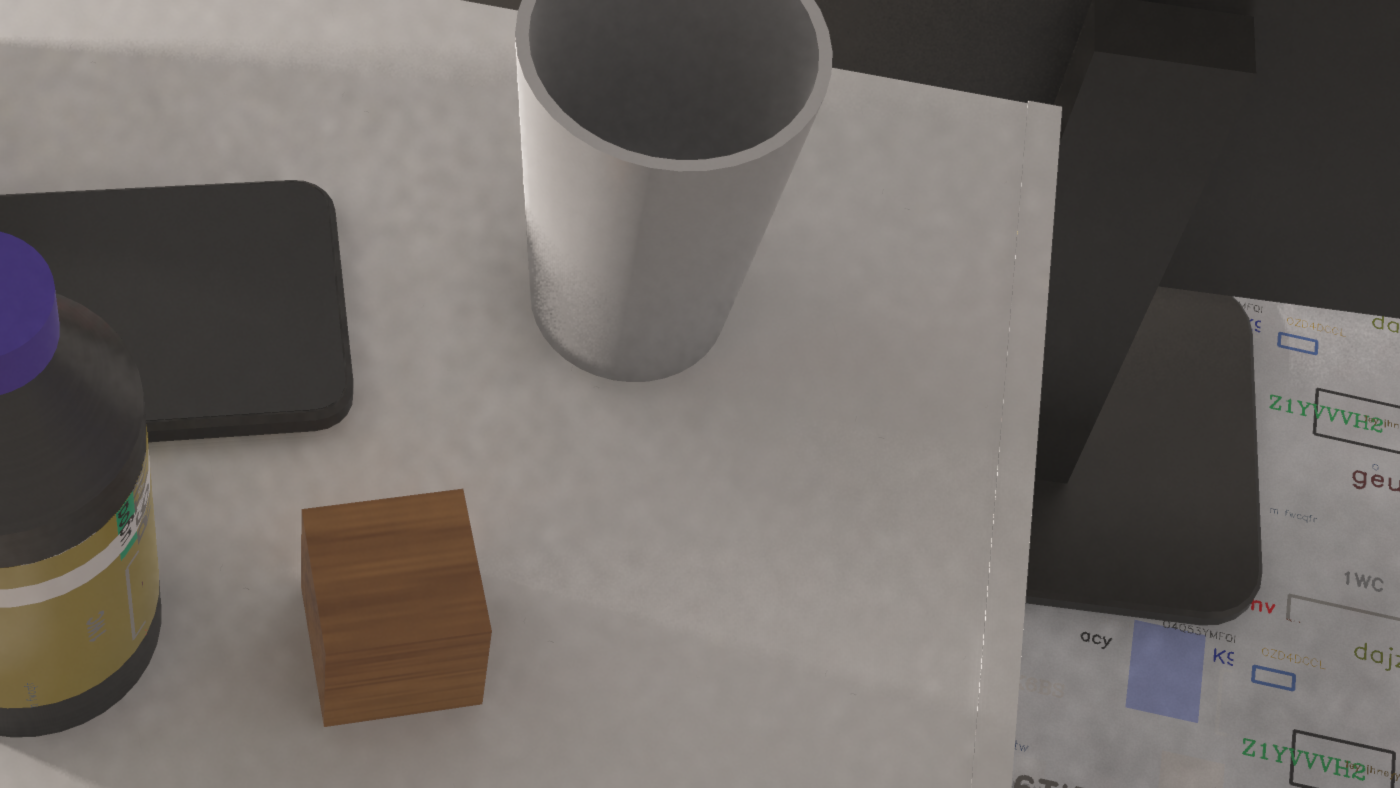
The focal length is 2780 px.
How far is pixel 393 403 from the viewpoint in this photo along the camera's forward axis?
0.673m

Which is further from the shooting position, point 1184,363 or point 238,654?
point 1184,363

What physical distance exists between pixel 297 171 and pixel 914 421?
169 mm

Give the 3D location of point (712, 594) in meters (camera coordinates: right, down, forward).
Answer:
(0.003, 0.047, 0.656)

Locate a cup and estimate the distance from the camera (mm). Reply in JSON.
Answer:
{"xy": [641, 221], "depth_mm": 615}

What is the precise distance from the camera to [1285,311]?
122.6 cm

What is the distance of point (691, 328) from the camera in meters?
0.666

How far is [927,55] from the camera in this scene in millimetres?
971

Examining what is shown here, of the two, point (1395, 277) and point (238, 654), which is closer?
point (238, 654)

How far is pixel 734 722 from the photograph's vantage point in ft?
2.095

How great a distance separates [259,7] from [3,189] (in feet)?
0.286

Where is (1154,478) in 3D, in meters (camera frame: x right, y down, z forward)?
(0.190, 0.035, 1.158)

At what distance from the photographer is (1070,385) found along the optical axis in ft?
3.576

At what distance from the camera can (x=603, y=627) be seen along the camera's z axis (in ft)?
2.124

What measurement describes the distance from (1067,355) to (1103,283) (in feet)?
0.163

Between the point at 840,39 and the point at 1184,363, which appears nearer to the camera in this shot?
the point at 840,39

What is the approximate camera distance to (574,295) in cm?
65.5

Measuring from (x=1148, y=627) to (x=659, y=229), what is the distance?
1.851 feet
